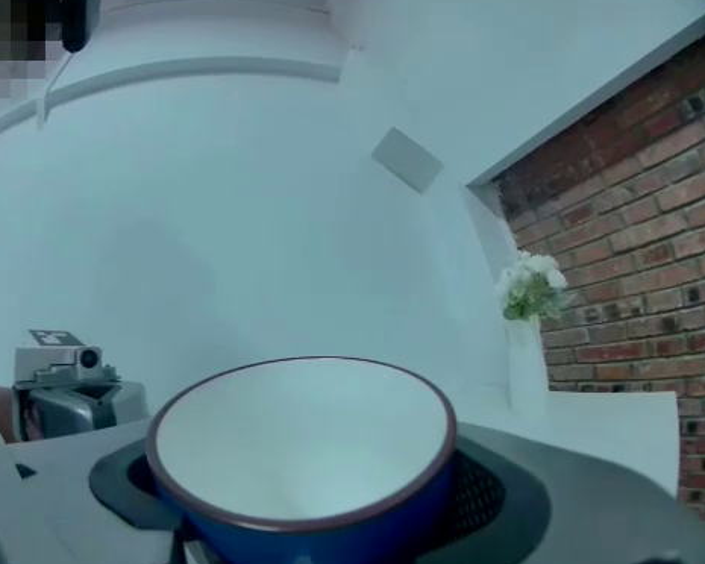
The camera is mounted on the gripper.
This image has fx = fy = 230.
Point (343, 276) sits 0.596 metres from the camera.
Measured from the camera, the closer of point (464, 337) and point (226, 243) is point (226, 243).
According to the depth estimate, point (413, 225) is 0.754 metres from the camera.
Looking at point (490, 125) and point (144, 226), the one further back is point (490, 125).
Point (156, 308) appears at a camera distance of 0.375 metres.
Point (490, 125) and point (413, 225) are 0.386 metres apart.
